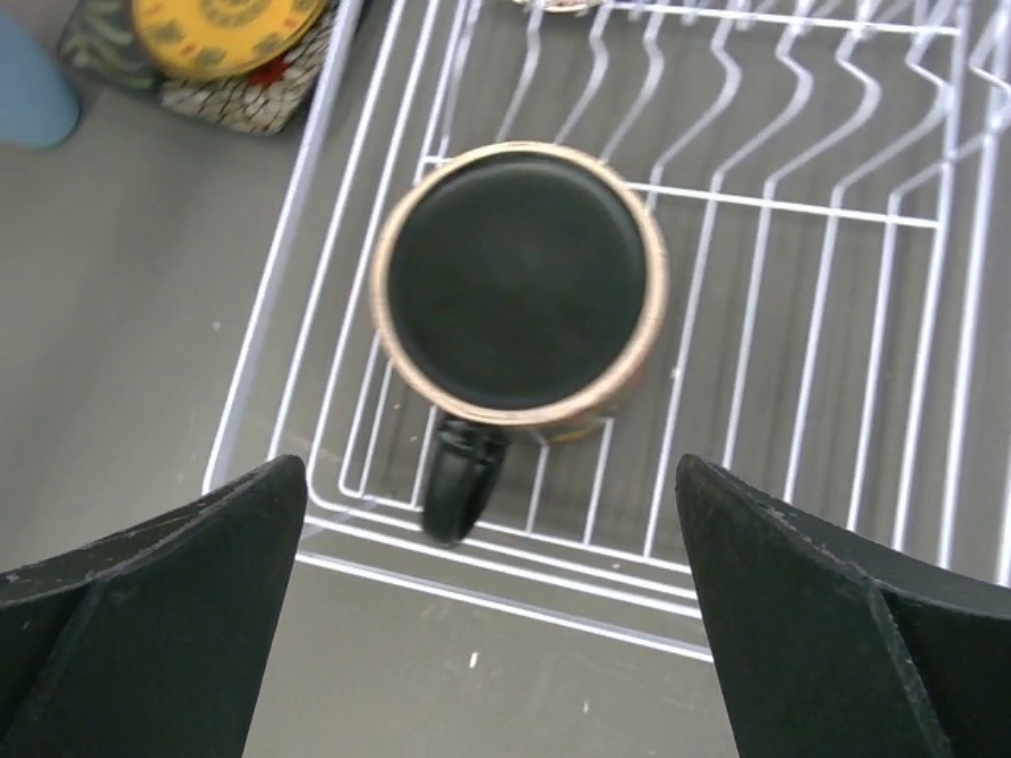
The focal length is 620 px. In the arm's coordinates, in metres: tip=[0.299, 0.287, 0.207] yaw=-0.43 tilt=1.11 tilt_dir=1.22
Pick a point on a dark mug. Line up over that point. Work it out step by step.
Dark mug: at (522, 261)
Where the gripper would land: (551, 503)
Error right in the picture: about 0.001 m
Error up in the picture: about 0.077 m
Picture right, in the arm's axes = (cos(yaw), sin(yaw)) = (cos(-0.43), sin(-0.43)) = (0.909, -0.417)
Picture up, in the arm's axes = (-sin(yaw), cos(yaw)) = (0.417, 0.909)
Move = error right * picture right + error up * picture up = 0.001 * (0.909, -0.417) + 0.077 * (0.417, 0.909) = (0.033, 0.070) m
New position = tip + move = (0.299, 0.287) + (0.033, 0.070) = (0.332, 0.357) m
Length of the move = sqrt(0.033^2 + 0.070^2) = 0.077 m
Lined up to begin with (within 0.02 m)? 0.077 >= 0.02, so no
